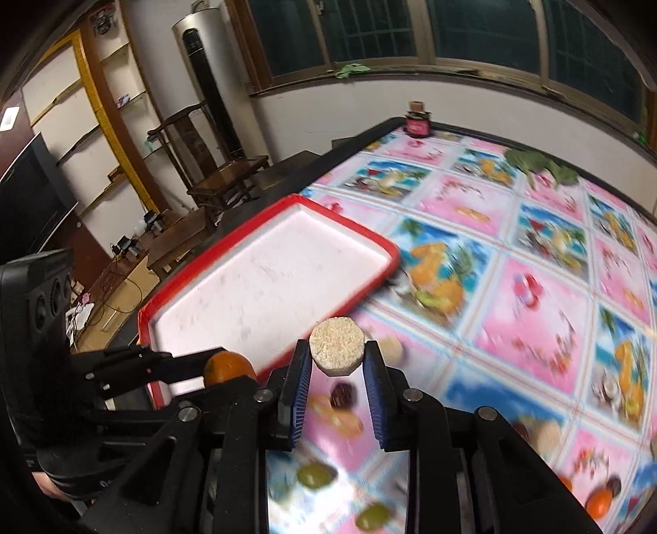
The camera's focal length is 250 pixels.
### How much distance separates the camera from the spot at (377,474) in metres? Tell me briefly.
Around 0.151 meters.

### How far back is the spot at (343,206) relative to the spot at (386,339), as seen by the camera in metres? Tell me briefly.
Roughly 0.169 meters farther from the camera.

### Which is closer to where the photo was taken from, the spot at (194,325) or the spot at (493,353)? Tell me briefly.
I'd say the spot at (493,353).

### How far away does the spot at (357,423) sit from the point where this was shot in metres? Tell me briefly.
The spot at (357,423) sits about 0.182 meters away.

